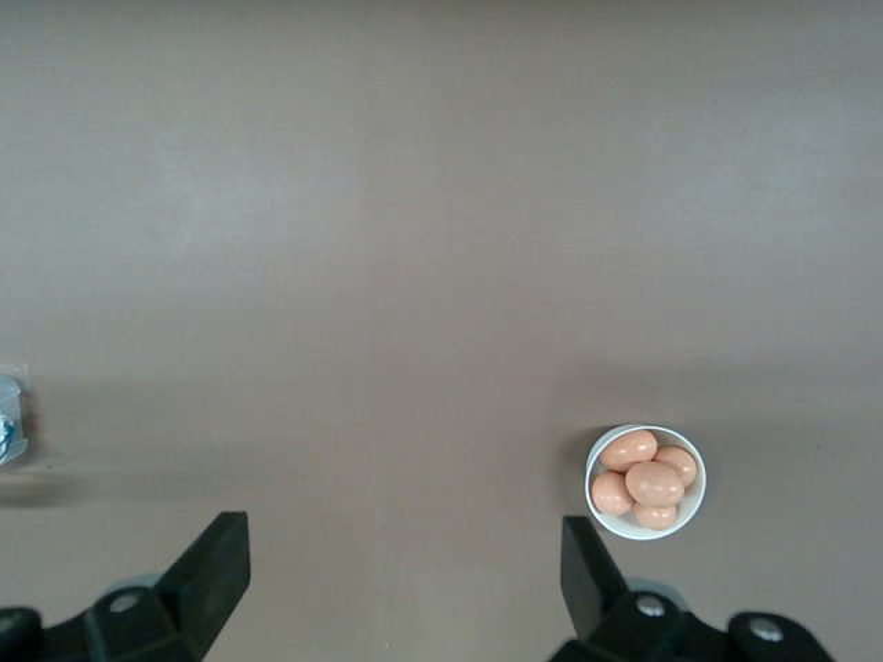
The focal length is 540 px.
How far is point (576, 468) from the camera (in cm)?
57.7
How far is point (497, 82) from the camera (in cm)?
52.4
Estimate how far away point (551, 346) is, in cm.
55.9
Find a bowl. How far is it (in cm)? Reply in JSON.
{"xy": [624, 524], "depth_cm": 54.1}
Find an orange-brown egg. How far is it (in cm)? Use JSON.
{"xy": [611, 497], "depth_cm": 52.7}
